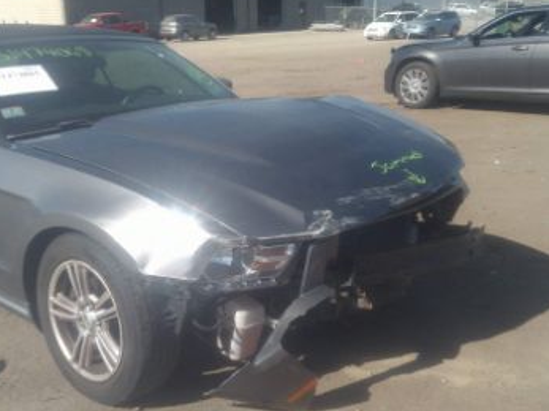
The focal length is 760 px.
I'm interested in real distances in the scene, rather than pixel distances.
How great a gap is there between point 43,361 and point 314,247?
1629 mm

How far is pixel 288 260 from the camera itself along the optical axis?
2.94 meters

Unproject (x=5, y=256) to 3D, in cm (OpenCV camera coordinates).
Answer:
(-127, 24, 351)

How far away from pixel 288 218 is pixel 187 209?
39cm

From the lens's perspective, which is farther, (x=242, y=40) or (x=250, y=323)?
(x=242, y=40)

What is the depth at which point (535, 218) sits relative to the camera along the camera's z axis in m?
5.91

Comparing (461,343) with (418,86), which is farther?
(418,86)

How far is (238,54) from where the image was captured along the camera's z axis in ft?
90.8

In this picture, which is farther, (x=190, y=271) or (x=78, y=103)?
(x=78, y=103)

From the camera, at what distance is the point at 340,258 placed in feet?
10.6

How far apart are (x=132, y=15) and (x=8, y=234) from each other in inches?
1885

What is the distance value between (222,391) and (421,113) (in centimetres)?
887

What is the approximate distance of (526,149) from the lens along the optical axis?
8.50 metres

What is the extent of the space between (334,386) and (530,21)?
8.39 metres

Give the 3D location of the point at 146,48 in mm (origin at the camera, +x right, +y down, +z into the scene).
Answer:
(-798, -974, 4765)

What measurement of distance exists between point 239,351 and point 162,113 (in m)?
1.48

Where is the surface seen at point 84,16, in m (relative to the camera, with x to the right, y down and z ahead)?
(-11.46, -11.36, 46.20)

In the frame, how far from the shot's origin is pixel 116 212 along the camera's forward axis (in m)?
2.99

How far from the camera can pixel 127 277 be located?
9.70 ft

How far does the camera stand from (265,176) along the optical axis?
3.16 m

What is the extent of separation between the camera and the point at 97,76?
417cm

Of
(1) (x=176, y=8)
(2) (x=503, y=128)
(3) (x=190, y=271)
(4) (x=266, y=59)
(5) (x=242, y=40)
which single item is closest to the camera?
(3) (x=190, y=271)

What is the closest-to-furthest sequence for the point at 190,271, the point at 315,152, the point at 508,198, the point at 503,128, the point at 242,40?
the point at 190,271 < the point at 315,152 < the point at 508,198 < the point at 503,128 < the point at 242,40
